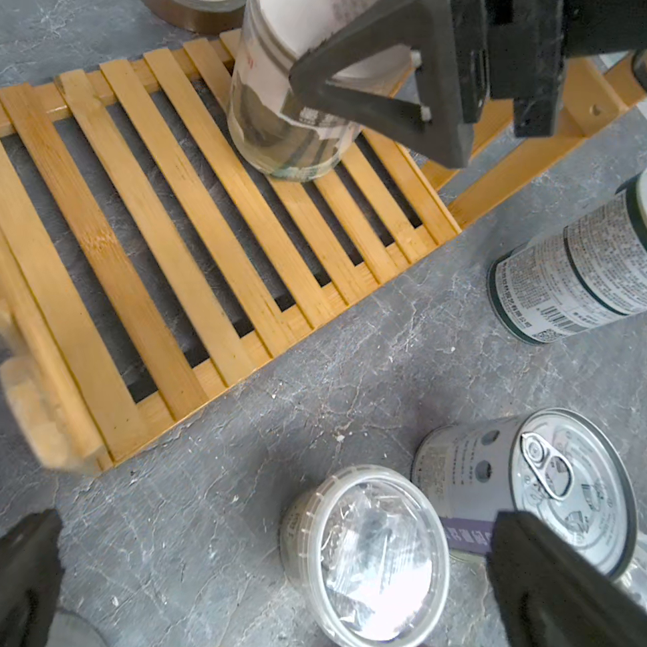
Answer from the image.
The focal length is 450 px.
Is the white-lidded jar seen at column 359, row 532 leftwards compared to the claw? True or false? false
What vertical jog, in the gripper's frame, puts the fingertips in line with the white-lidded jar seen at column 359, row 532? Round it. down by 9 centimeters
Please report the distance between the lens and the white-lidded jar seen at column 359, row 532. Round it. 20 centimeters
